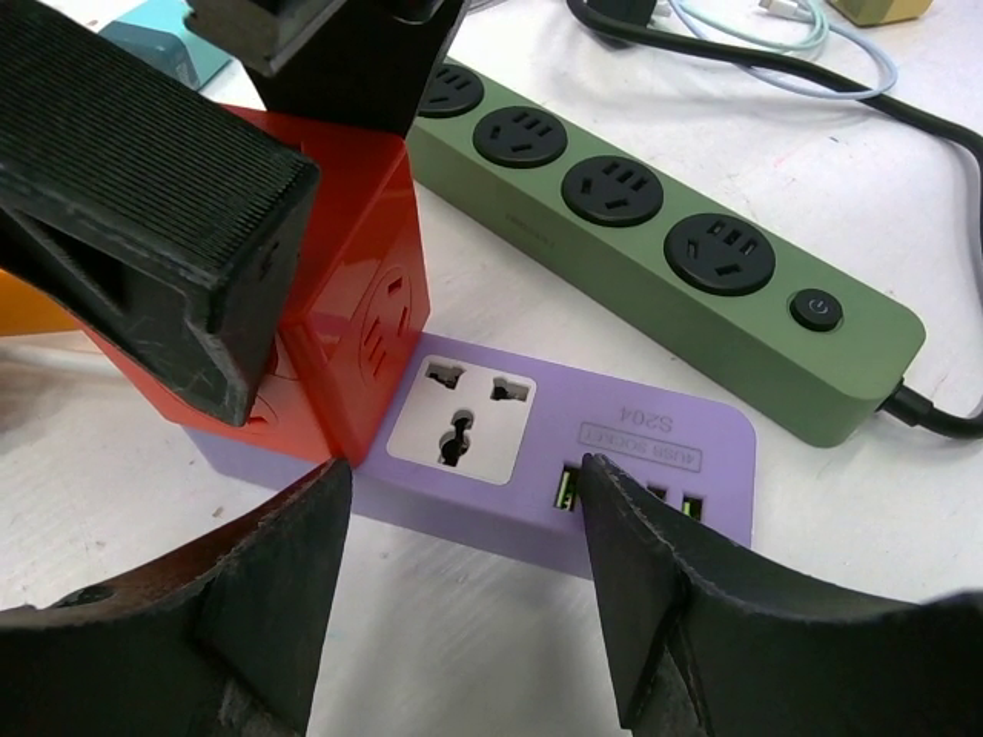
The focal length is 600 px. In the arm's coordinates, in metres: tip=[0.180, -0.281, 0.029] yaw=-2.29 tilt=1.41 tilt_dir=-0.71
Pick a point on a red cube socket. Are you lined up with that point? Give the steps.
Red cube socket: pixel (357, 310)
Spot straight below the gripper: (470, 483)
Error right in the picture ~ -0.021 m
Error up in the picture ~ 0.020 m
Picture right, in the arm's axes = (cos(yaw), sin(yaw)) = (cos(-2.29), sin(-2.29)) = (-0.659, -0.752)
Picture up, in the arm's axes = (-sin(yaw), cos(yaw)) = (0.752, -0.659)
Move = error right * picture right + error up * picture up = -0.021 * (-0.659, -0.752) + 0.020 * (0.752, -0.659) = (0.029, 0.003) m
Target = tip + move = (0.180, -0.281) + (0.029, 0.003) = (0.209, -0.278) m
Length of the move = sqrt(0.029**2 + 0.003**2) = 0.029 m
Lined up (within 0.02 m)? 0.029 >= 0.02, so no
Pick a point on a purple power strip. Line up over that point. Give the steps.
Purple power strip: pixel (684, 446)
Spot straight below the gripper: (470, 483)
Error right in the picture ~ 0.057 m
Error up in the picture ~ 0.010 m
Picture right, in the arm's axes = (cos(yaw), sin(yaw)) = (cos(-2.29), sin(-2.29)) = (-0.659, -0.752)
Picture up, in the arm's axes = (-sin(yaw), cos(yaw)) = (0.752, -0.659)
Move = error right * picture right + error up * picture up = 0.057 * (-0.659, -0.752) + 0.010 * (0.752, -0.659) = (-0.030, -0.049) m
Target = tip + move = (0.180, -0.281) + (-0.030, -0.049) = (0.150, -0.330) m
Length of the move = sqrt((-0.030)**2 + (-0.049)**2) = 0.057 m
Already lined up (within 0.02 m)? 0.057 >= 0.02, so no
